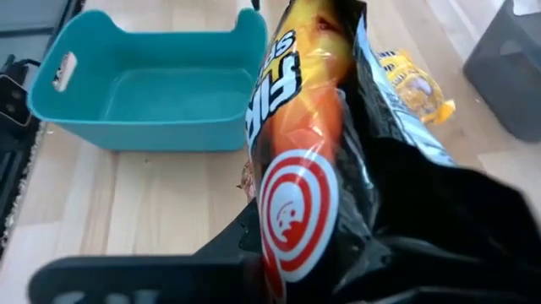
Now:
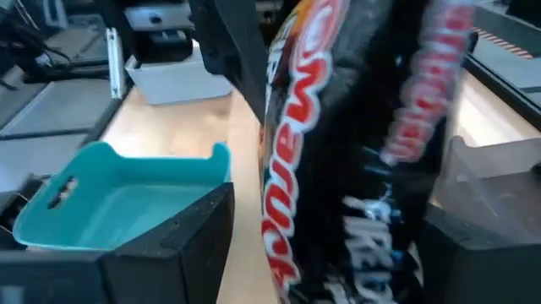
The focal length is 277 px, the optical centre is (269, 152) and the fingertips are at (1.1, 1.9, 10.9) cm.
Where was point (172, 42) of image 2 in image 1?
out of view
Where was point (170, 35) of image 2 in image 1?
out of view
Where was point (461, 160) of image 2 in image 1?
[517, 27]
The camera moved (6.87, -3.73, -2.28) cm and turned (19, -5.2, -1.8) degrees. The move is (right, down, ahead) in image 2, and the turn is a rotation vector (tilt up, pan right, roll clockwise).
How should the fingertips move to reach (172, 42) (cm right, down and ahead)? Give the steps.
Match in image 1: out of view, so can't triangulate
Estimated depth: about 16.4 cm
Right of the camera = (x - centre x) * depth / focal length = (172 - 269) * 16.4 / 277 = -5.7 cm
Down from the camera = (y - centre y) * depth / focal length = (42 - 152) * 16.4 / 277 = -6.5 cm
From the fingertips = (right, down, depth) - fingertips = (-5.7, -6.5, 16.4) - (1.1, 1.9, 10.9) = (-6.8, -8.4, 5.5) cm
Is that point where the fingertips would close? no
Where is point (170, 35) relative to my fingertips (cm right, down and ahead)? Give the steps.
Match in image 1: out of view, so can't triangulate
Estimated depth: about 16.3 cm
Right of the camera = (x - centre x) * depth / focal length = (170 - 269) * 16.3 / 277 = -5.8 cm
Down from the camera = (y - centre y) * depth / focal length = (35 - 152) * 16.3 / 277 = -6.9 cm
From the fingertips = (right, down, depth) - fingertips = (-5.8, -6.9, 16.3) - (1.1, 1.9, 10.9) = (-6.9, -8.8, 5.4) cm
Is that point where the fingertips would close? no
